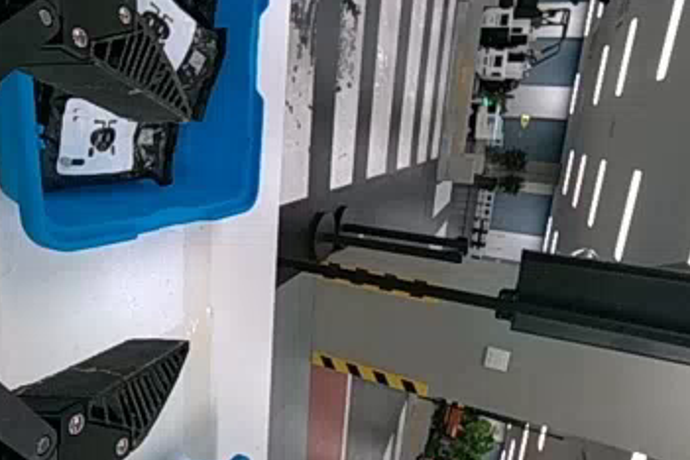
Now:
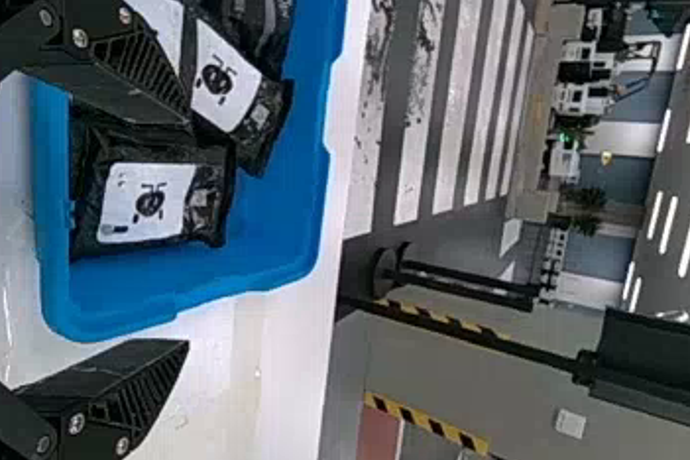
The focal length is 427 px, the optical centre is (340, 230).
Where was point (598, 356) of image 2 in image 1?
[517, 293]
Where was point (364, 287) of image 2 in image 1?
[306, 251]
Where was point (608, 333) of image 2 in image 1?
[525, 272]
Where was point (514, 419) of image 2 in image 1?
[449, 361]
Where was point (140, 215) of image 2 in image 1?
[95, 149]
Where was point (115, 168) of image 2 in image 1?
[69, 103]
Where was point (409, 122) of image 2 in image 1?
[340, 87]
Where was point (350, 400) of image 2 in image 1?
[298, 358]
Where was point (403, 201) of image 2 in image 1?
[338, 166]
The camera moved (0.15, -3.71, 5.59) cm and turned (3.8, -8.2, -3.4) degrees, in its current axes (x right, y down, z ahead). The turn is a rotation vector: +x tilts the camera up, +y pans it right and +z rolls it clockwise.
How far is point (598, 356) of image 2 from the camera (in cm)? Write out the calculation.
Match in image 1: (517, 293)
Lens distortion: small
Corrected for the turn = (517, 293) rotated by (-3.8, 8.2, 3.4) degrees = (591, 341)
Parallax in y = 341 - 356 = -15 px
Pixels from centre = 341 - 230 = 111 px
Depth = (focal length * move down - pixels from centre * move ahead) / parallax = (427 * (-3.71) - 111 * 5.59) / (-15) = (-1584.17 - 620.49) / (-15) = -2204.66 / (-15) = 147.0 cm
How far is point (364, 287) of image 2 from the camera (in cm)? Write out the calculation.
Match in image 1: (306, 251)
Lens distortion: small
Corrected for the turn = (306, 251) rotated by (-3.8, 8.2, 3.4) degrees = (365, 279)
Parallax in y = 279 - 287 = -8 px, too small to triangulate
Estimated depth: about 251.7 cm
